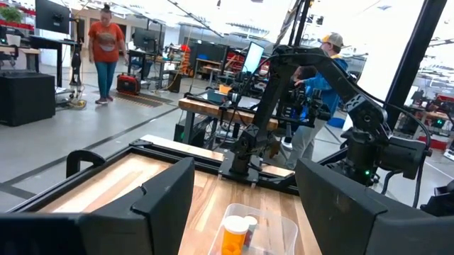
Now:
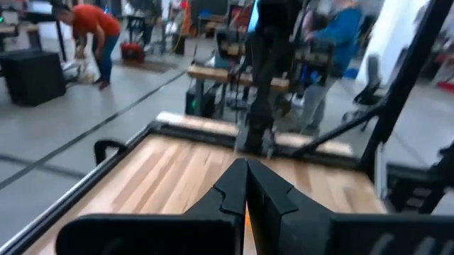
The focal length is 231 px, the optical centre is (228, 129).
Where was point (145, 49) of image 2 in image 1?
[142, 83]
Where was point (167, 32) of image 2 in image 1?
[165, 70]
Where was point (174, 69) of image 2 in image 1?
[167, 104]
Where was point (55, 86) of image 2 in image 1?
[45, 107]
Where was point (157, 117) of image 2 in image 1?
[141, 138]
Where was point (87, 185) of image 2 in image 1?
[51, 195]
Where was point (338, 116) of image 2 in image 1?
hidden
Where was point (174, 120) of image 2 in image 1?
[158, 142]
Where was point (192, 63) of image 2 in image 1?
[185, 95]
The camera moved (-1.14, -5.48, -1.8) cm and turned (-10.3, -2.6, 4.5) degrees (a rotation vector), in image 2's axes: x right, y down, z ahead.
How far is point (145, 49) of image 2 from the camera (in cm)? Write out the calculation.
In image 1: (142, 83)
Lens distortion: small
Corrected for the turn = (142, 83) rotated by (10.3, 2.6, -4.5) degrees = (145, 46)
Parallax in y = 46 − 49 = -3 px, too small to triangulate
Estimated depth ≈ 554.8 cm
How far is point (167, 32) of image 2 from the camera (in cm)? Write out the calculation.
In image 1: (165, 70)
Lens distortion: small
Corrected for the turn = (165, 70) rotated by (10.3, 2.6, -4.5) degrees = (166, 29)
Parallax in y = 29 − 32 = -3 px, too small to triangulate
Estimated depth ≈ 541.6 cm
